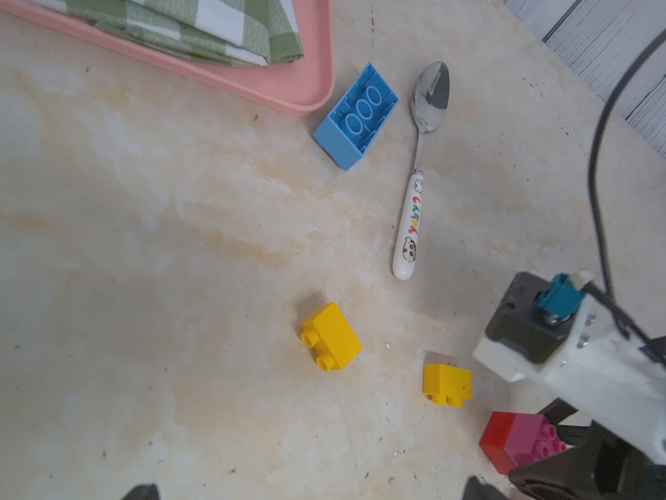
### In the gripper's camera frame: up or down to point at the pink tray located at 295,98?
Up

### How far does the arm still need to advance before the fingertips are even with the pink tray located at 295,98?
19.8 cm

